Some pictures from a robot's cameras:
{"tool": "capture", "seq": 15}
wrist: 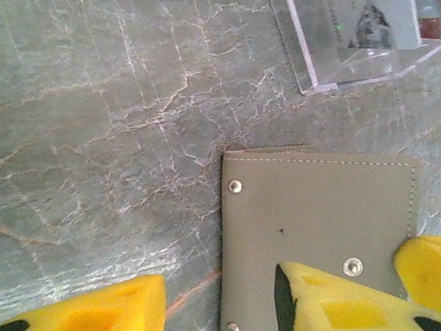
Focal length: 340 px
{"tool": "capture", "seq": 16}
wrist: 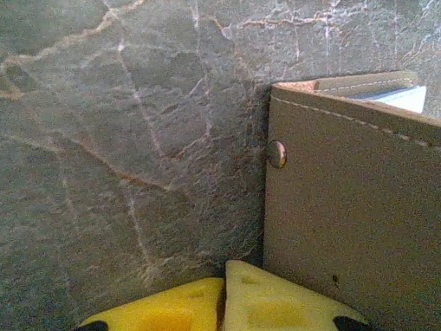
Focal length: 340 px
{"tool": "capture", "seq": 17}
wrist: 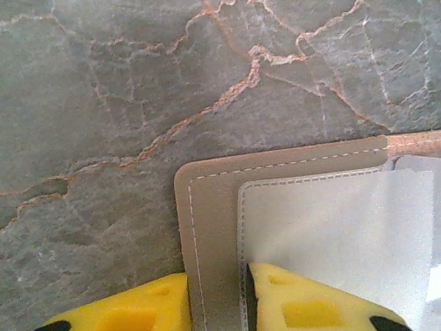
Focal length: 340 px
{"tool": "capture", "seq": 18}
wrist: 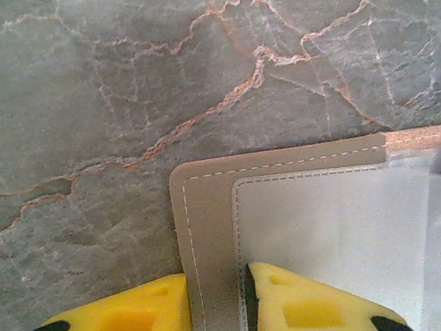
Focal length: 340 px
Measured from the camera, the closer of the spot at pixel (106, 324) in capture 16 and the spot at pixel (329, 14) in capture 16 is the spot at pixel (106, 324) in capture 16.
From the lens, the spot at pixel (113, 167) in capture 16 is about 0.064m away.
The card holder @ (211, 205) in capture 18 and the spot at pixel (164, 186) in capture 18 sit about 0.013m from each other.
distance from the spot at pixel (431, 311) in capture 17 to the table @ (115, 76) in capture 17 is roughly 0.114m
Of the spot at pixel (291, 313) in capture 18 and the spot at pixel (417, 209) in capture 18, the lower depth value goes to the spot at pixel (291, 313) in capture 18.
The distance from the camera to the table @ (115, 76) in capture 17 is 0.076m.
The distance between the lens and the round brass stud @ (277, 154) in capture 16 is 0.079m.
